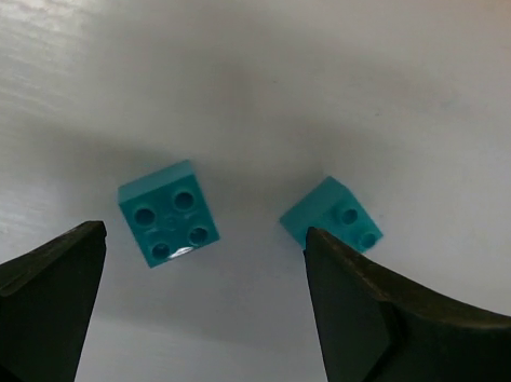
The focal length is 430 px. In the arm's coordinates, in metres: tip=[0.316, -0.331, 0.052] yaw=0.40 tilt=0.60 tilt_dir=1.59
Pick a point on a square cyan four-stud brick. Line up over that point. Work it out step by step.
Square cyan four-stud brick: at (162, 205)
Spot straight below the gripper: (192, 216)
Offset right in the picture ≈ -0.011 m
Offset up in the picture ≈ 0.005 m
Picture right, in the arm's axes = (cos(yaw), sin(yaw)) = (cos(0.40), sin(0.40)) = (0.921, 0.389)
Picture up, in the arm's axes = (-sin(yaw), cos(yaw)) = (-0.389, 0.921)
Move = offset right * picture right + offset up * picture up = -0.011 * (0.921, 0.389) + 0.005 * (-0.389, 0.921) = (-0.012, 0.000) m
New position = tip + move = (0.316, -0.331) + (-0.012, 0.000) = (0.304, -0.331) m
Distance to move = sqrt((-0.012)^2 + 0.000^2) = 0.012 m
Lined up before moving (within 0.02 m)? 0.012 < 0.02, so yes
